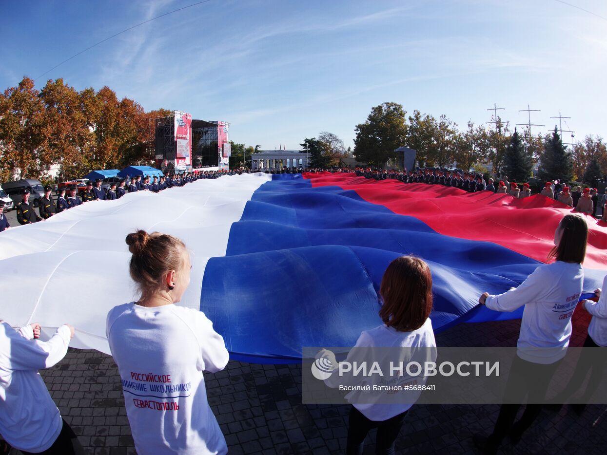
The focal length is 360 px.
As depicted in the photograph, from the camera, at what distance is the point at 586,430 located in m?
2.93

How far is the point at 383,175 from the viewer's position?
20892 mm

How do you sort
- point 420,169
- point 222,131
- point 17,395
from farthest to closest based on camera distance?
point 222,131
point 420,169
point 17,395

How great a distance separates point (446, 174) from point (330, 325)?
15134 mm

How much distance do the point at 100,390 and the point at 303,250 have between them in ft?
8.04

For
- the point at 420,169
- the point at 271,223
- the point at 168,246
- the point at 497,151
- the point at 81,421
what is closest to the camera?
the point at 168,246

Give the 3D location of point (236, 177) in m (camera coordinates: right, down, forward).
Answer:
(-3.10, -2.34, 16.64)

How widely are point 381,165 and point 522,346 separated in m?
47.0

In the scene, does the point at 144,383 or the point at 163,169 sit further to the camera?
the point at 163,169

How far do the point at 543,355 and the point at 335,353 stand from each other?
134 cm

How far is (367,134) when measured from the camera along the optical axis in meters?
46.5

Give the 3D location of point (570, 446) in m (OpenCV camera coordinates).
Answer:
(2.04, 1.68, 2.75)

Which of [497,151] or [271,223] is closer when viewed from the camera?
[271,223]

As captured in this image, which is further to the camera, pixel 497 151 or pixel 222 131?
pixel 222 131

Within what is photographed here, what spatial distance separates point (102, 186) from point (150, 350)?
1311 centimetres

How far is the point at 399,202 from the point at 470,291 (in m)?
5.51

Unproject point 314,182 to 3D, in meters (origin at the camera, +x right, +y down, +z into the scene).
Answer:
(0.48, -1.92, 15.43)

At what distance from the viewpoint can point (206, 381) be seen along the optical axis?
3.75m

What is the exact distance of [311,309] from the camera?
2.97 metres

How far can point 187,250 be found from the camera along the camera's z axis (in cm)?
155

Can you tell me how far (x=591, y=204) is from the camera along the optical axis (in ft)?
28.0

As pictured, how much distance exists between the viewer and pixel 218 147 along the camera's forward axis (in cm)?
4696

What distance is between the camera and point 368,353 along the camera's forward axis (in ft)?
5.44
